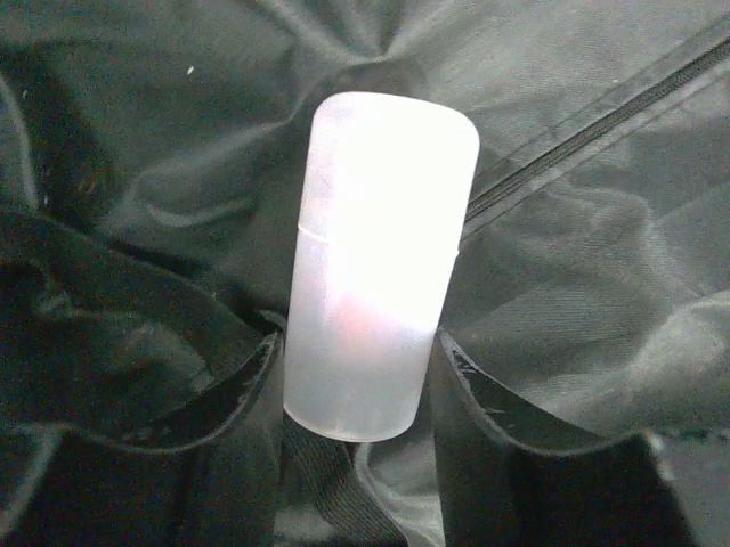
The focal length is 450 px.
### how much farther is point (457, 115) compared to point (173, 464)
A rough figure will do.
by 2 inches

### Between point (275, 433) and point (607, 172), what's closest to the camera?
Point (275, 433) is closer.

### distance point (26, 39) and point (658, 180)
A rough figure will do.
Straight line: 8 inches.

### How far does the camera sit from point (26, 39)? A rough figure will do.
5 inches.

### Is point (658, 180) further away from the camera than point (542, 527)?
yes

### In three-dimensional space, how far apart are point (542, 527) and point (275, 433)? A rough figure will do.
Best guess: 3 inches.

